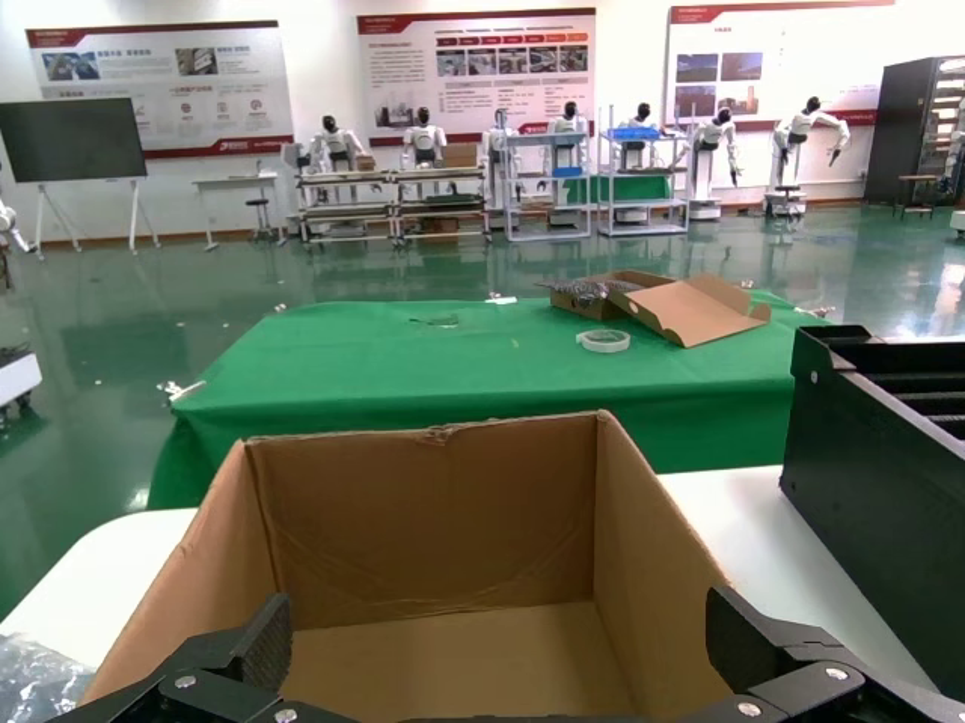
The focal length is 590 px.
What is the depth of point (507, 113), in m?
6.904
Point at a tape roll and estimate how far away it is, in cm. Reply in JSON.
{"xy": [603, 341], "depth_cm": 107.7}
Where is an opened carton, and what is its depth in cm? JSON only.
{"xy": [686, 309], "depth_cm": 115.2}
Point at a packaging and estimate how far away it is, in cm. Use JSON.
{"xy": [27, 680], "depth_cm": 40.4}
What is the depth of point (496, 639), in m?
0.416
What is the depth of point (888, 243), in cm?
532.7
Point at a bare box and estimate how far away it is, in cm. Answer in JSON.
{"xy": [439, 514], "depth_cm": 40.8}
